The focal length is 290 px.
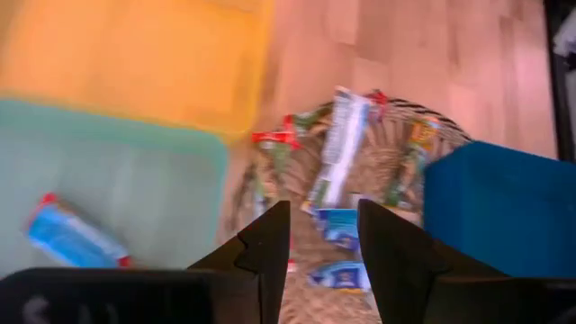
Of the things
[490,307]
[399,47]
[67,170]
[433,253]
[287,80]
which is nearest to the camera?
[490,307]

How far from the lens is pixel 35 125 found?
0.264 meters

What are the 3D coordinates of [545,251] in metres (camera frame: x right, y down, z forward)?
(0.328, 0.111, 0.371)

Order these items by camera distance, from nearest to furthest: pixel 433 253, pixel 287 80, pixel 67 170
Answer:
pixel 433 253, pixel 67 170, pixel 287 80

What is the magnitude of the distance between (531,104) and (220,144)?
0.456m

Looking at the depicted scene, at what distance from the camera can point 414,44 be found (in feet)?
1.304

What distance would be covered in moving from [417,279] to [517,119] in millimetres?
470

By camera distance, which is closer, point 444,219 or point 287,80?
point 444,219

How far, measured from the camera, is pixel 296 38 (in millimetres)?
355

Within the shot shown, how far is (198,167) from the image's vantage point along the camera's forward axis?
0.291m

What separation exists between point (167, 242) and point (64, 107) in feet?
0.478

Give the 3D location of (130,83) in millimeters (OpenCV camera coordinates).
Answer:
(-162, -83, 292)

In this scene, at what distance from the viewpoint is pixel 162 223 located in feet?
0.889

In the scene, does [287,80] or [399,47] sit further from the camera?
[399,47]

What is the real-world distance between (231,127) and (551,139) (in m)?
0.462

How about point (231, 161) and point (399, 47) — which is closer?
point (231, 161)

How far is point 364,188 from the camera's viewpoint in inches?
12.95

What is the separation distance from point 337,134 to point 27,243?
290 mm

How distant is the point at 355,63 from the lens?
368 mm

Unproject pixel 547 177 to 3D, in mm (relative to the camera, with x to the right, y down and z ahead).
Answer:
(306, 15, 343)

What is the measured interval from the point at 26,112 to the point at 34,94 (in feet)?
0.096

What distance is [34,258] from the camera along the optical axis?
24.2 cm

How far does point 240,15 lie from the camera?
338mm
